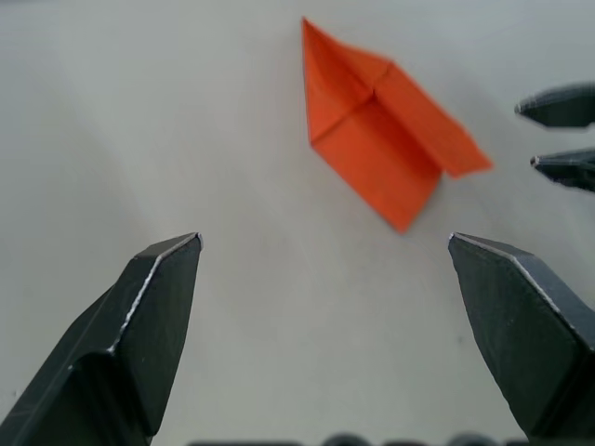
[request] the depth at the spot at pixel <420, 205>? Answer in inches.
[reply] 9.6 in
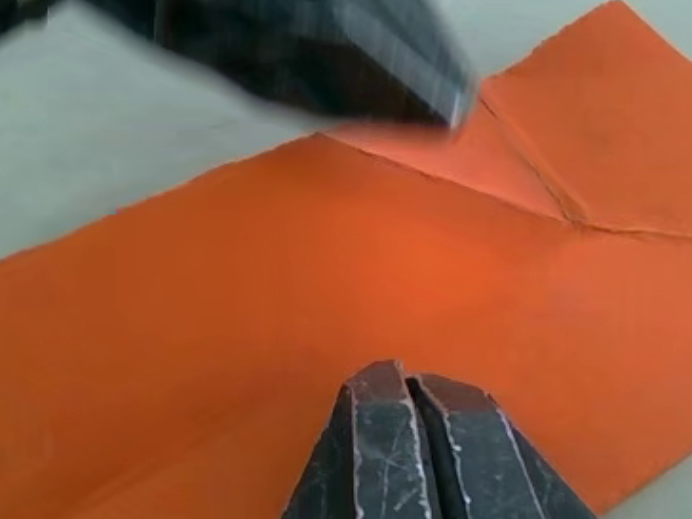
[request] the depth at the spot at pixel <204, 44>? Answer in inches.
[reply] 4.2 in
